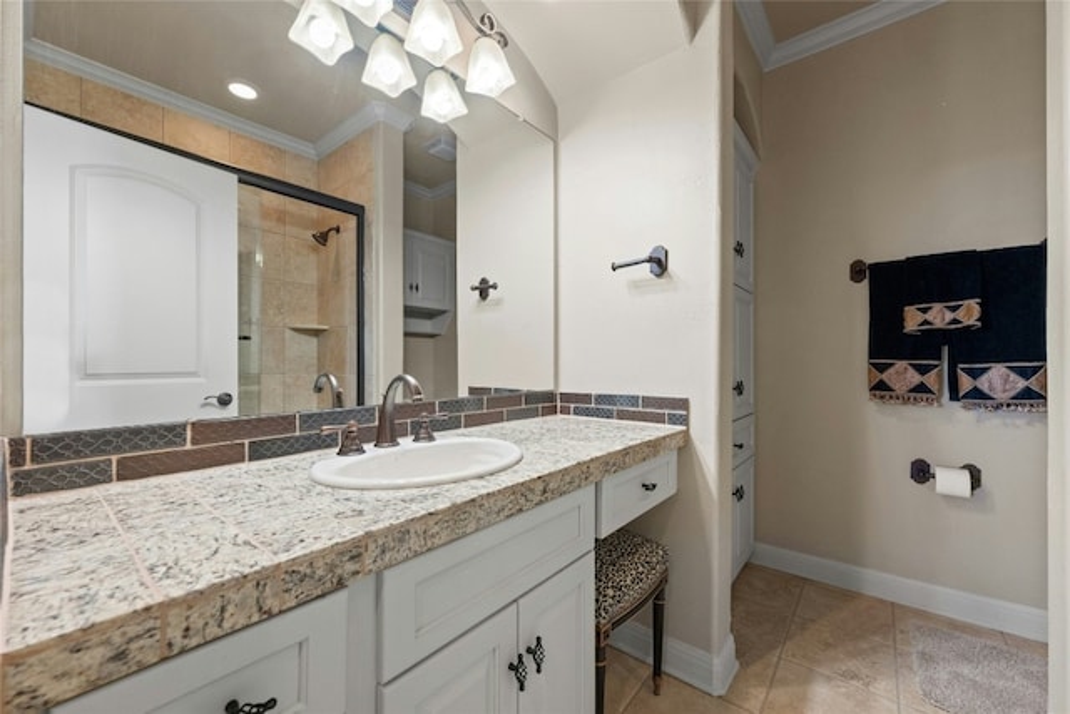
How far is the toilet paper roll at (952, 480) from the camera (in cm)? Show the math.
Edges: (933, 482), (972, 482)
Physical span ≈ 14.7 cm
Apparent span = 972 − 933 = 39 px
Focal length ≈ 440 px
Distance from the camera = focal length × physical span / apparent span = 440 × 14.7 / 39 = 165.8 cm
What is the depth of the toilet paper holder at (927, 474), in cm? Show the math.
Edges: (909, 469), (981, 479)
Physical span ≈ 29.7 cm
Apparent span = √((981 − 909)² + (479 − 469)²) = 73 px
Distance from the camera = focal length × physical span / apparent span = 440 × 29.7 / 73 = 179.0 cm
